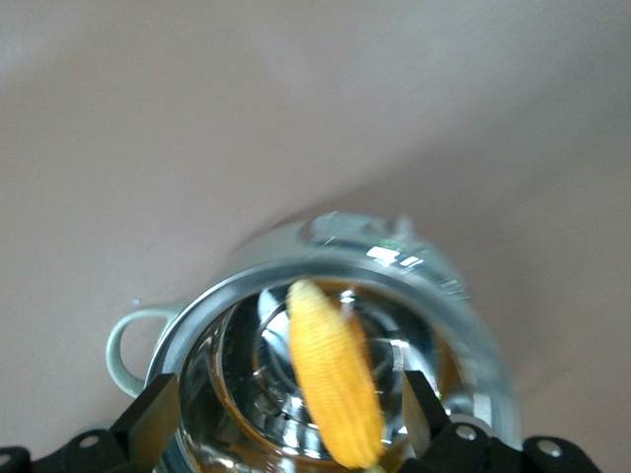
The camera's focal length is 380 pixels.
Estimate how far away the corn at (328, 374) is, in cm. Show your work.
Actual span: about 5.3 cm
Edges: (298, 382), (370, 365)
Span in the image = sqrt((370 - 298)^2 + (382 - 365)^2) = 74 px
Depth = focal length * actual span / span in the image = 380 * 5.3 / 74 = 27.2 cm
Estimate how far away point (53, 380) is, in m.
0.407
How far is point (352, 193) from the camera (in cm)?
34.1
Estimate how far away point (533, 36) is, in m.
0.304
